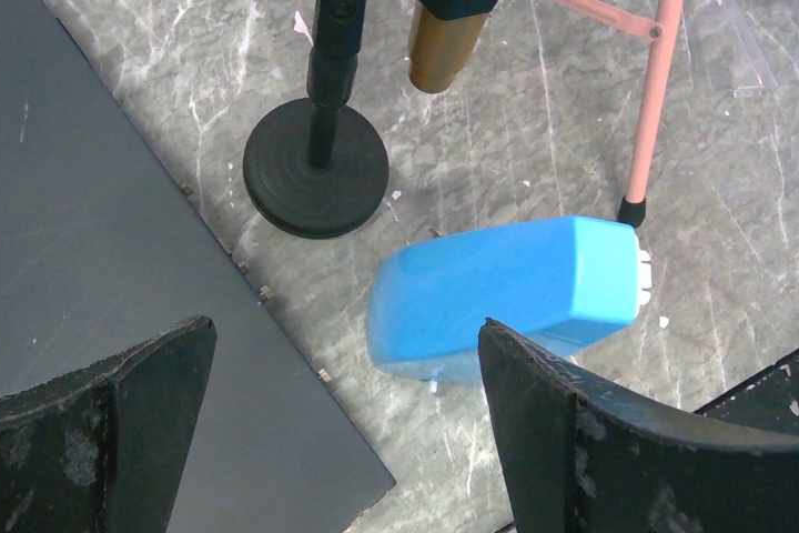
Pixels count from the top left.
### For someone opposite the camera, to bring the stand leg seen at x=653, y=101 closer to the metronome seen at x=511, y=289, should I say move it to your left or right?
right

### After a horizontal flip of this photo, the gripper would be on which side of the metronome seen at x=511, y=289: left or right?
right

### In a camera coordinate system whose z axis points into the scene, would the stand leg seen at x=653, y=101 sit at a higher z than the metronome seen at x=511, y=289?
yes

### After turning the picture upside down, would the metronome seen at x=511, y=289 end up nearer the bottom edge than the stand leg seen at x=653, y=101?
no

